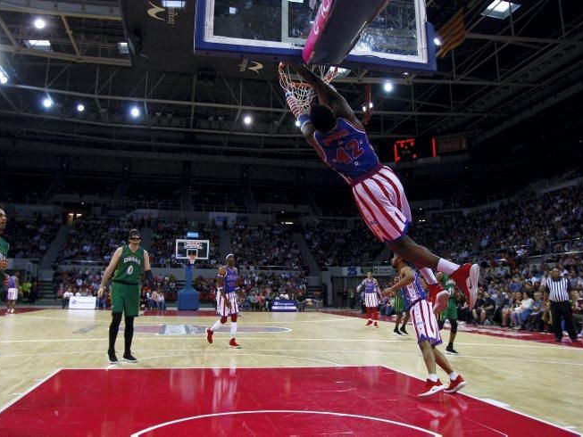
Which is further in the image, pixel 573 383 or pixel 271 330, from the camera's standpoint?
pixel 271 330

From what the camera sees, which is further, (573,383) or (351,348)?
(351,348)

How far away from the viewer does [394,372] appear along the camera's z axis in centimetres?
653

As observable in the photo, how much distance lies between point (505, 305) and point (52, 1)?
1909 cm

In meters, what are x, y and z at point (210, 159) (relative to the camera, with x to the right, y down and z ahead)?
(-6.38, -4.66, 35.46)

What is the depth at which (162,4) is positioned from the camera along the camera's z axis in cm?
1372

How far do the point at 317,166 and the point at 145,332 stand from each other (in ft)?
91.0

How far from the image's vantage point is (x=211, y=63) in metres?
18.0

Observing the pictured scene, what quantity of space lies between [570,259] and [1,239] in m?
19.3

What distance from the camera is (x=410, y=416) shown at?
4.18 meters

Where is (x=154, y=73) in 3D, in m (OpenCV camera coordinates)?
(-7.35, -7.81, 24.28)

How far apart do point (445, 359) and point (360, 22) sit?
156 inches

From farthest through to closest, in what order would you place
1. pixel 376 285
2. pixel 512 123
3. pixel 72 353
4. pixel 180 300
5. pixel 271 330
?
pixel 512 123, pixel 180 300, pixel 376 285, pixel 271 330, pixel 72 353

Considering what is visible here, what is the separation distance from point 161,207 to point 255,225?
7549 mm

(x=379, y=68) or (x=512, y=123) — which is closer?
(x=379, y=68)

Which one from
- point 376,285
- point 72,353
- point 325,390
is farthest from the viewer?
point 376,285

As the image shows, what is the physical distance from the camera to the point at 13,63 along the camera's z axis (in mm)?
21744

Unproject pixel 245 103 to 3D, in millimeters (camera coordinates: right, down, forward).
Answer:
(-2815, -7083, 27924)

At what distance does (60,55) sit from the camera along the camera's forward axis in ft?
58.8

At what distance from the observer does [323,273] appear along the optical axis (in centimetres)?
3353

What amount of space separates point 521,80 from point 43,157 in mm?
33755

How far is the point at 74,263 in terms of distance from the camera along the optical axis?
29.1m

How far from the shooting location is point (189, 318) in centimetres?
1777
